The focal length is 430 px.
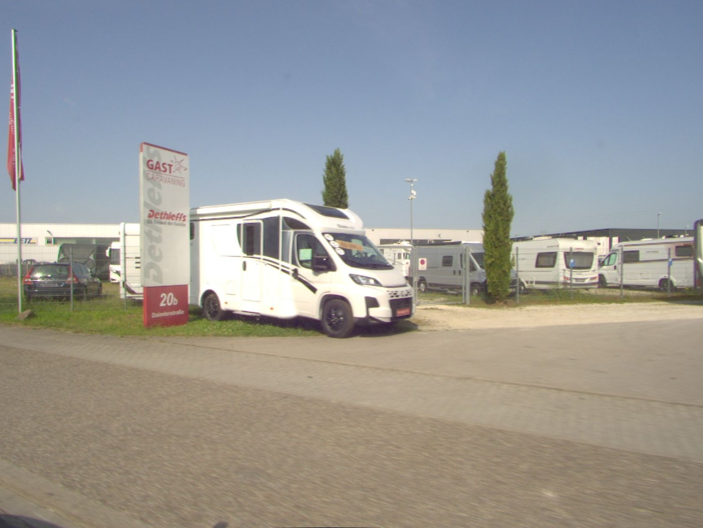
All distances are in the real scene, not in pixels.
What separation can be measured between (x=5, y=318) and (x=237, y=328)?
6.98 m

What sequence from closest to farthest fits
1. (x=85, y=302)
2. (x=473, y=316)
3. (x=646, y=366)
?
(x=646, y=366), (x=473, y=316), (x=85, y=302)

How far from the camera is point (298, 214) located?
8928 millimetres

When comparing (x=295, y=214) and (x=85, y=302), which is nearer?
(x=295, y=214)

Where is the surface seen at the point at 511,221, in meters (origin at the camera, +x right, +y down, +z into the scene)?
(5.59, -1.41, 15.51)

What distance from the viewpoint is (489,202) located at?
1580cm

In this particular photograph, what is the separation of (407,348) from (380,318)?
995 millimetres

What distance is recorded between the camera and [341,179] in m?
14.0

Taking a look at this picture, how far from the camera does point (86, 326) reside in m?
9.36

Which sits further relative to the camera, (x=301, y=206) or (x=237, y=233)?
(x=237, y=233)

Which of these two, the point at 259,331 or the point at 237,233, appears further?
the point at 237,233

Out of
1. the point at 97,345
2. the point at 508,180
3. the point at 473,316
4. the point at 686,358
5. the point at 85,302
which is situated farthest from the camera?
the point at 508,180

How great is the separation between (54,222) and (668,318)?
77116 millimetres

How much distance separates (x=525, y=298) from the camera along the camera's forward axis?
59.2 feet

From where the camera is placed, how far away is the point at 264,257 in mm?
9398

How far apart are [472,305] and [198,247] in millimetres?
9790

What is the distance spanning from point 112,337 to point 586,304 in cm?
1541

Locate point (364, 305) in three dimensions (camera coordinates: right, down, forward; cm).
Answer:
(23, 75, 811)

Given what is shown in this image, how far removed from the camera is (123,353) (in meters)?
6.91

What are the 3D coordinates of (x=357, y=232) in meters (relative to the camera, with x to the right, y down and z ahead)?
(0.13, -0.68, 9.78)

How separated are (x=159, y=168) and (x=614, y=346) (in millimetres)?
9602

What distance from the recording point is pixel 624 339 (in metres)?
8.27

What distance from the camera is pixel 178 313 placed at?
10.0m
